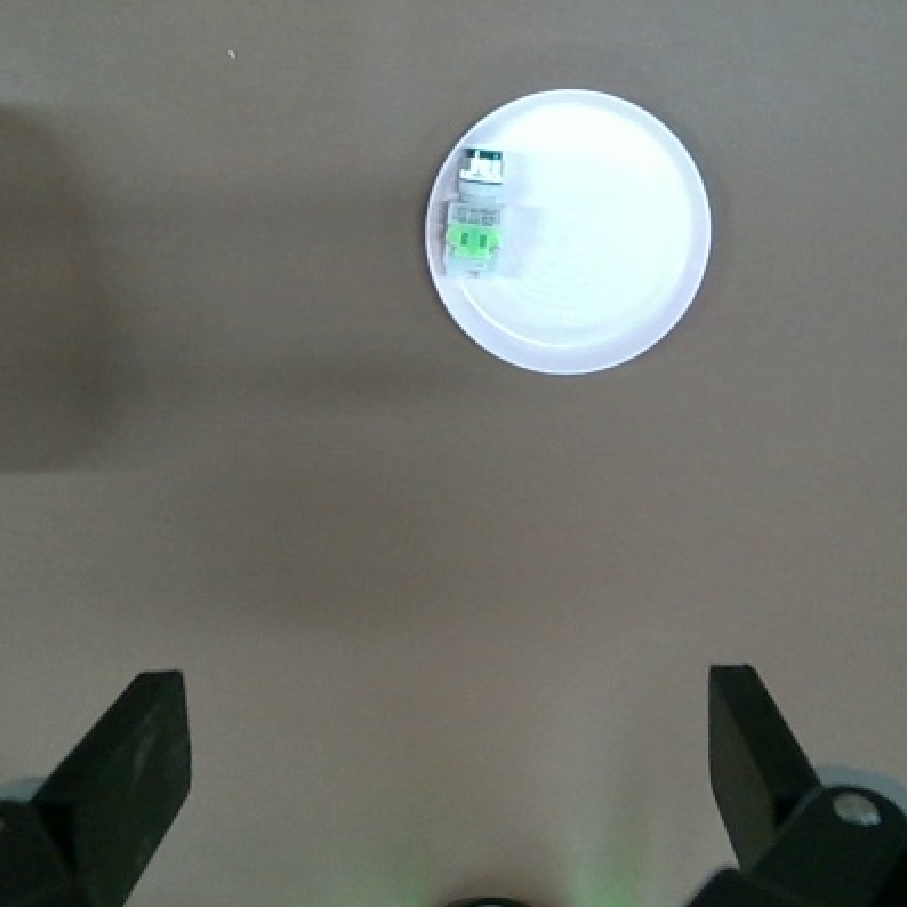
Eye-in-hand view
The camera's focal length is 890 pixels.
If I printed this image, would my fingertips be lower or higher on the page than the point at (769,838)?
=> higher
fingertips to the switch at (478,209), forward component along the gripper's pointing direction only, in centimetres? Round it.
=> 41 cm
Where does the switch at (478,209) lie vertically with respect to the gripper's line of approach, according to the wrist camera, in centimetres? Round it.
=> up: 11 cm
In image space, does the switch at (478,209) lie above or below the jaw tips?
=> above
